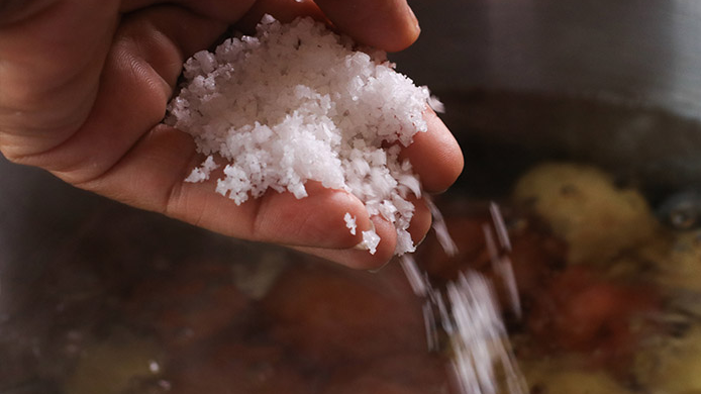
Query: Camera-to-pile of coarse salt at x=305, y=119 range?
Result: Close to 278 millimetres.
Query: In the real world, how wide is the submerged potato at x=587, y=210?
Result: Around 38 millimetres, I'd say.
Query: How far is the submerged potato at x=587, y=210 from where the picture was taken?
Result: Somewhere near 440 millimetres.
